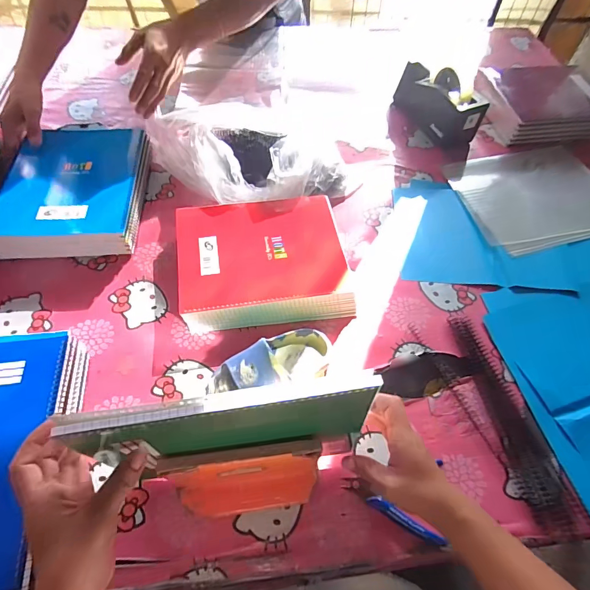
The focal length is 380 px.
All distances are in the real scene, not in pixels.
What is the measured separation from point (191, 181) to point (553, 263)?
0.648 m

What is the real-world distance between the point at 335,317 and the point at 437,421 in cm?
19.7

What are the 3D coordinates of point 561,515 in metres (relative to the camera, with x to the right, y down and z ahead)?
(0.309, 0.256, 0.447)

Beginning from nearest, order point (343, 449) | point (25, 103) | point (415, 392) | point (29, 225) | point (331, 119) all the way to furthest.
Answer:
point (343, 449) → point (415, 392) → point (29, 225) → point (25, 103) → point (331, 119)

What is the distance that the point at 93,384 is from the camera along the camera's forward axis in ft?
1.666

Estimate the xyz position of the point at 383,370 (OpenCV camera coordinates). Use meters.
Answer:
(0.123, 0.105, 0.535)

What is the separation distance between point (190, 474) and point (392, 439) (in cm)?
23.7

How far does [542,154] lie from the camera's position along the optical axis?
0.888 meters

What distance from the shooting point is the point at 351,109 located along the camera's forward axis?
3.021ft

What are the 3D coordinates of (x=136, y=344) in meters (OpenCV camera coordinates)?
(-0.224, 0.070, 0.545)

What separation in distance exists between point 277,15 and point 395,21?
2.809 feet

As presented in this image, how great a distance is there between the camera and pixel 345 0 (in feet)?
5.120

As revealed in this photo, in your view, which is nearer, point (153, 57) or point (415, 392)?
point (415, 392)

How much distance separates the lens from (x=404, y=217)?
70.1 centimetres

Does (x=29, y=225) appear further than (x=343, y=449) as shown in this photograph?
Yes

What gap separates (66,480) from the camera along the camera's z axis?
0.337 metres

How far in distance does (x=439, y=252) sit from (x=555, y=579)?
46.2 centimetres

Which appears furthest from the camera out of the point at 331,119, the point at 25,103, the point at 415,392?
the point at 331,119

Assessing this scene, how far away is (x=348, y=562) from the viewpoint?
0.416 meters

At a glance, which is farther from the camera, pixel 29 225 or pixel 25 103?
pixel 25 103

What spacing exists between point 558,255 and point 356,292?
14.64 inches

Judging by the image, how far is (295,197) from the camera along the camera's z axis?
0.654m

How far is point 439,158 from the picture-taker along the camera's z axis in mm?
796
